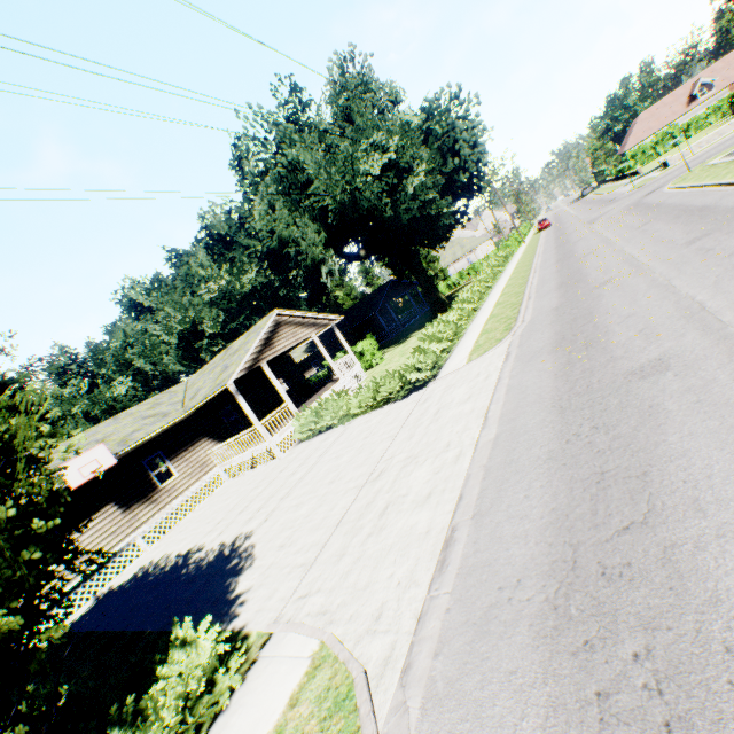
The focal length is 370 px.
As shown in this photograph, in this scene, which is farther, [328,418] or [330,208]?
[330,208]

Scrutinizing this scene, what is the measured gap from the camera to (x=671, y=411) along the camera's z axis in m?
5.47

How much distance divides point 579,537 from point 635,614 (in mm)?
1090

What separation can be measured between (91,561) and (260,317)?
45410 mm

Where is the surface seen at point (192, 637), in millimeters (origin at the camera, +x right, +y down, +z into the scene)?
(-2725, 4209, 5719)

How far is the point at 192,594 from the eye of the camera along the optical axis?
9617mm

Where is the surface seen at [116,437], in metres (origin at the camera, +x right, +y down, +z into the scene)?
(-12.46, 3.51, 18.25)

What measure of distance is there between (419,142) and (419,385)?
63.7ft

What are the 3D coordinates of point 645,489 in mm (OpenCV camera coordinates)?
(3422, 1503, 4516)

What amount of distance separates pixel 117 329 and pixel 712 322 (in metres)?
72.7

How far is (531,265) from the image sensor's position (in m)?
28.2

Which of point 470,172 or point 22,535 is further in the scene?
point 470,172

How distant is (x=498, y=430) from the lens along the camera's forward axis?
7980 mm

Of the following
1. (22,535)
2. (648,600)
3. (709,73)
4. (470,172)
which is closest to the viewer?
(648,600)

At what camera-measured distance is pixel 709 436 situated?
4672 millimetres

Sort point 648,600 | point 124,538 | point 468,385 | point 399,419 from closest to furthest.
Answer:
point 648,600 < point 468,385 < point 399,419 < point 124,538

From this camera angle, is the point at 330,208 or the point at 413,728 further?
the point at 330,208

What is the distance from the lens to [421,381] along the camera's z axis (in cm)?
1463

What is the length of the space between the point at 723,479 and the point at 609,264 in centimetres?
1404

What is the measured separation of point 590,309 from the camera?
1168cm

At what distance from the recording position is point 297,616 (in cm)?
618

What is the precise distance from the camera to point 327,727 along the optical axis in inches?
158

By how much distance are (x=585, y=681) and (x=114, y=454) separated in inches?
717
